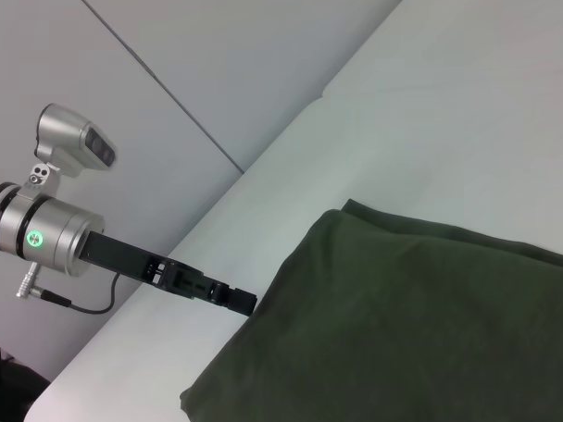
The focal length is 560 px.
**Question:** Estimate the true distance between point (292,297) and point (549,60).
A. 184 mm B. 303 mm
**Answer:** B.

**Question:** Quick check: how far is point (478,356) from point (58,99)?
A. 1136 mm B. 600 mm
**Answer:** B.

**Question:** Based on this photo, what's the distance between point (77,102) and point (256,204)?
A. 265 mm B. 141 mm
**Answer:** A.

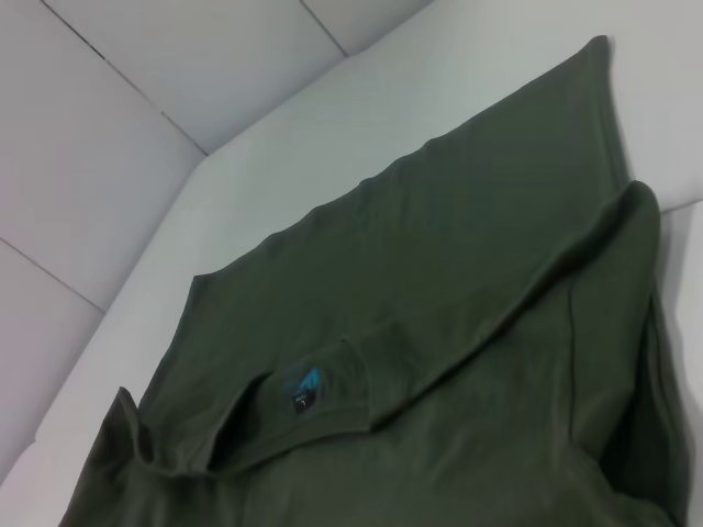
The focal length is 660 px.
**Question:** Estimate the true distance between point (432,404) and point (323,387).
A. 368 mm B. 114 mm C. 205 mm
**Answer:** B.

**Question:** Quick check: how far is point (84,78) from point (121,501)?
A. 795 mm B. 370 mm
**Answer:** A.

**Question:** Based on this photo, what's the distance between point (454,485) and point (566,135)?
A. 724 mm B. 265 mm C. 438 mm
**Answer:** B.

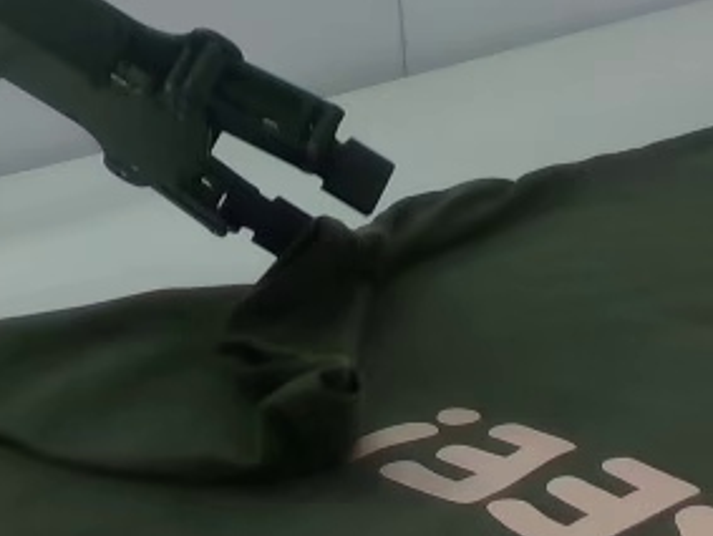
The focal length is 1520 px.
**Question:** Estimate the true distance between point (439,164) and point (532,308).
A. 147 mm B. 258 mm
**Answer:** B.

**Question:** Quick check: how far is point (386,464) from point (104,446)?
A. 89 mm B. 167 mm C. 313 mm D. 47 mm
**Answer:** A.

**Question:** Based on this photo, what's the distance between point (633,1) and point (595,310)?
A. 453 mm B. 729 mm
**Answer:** B.

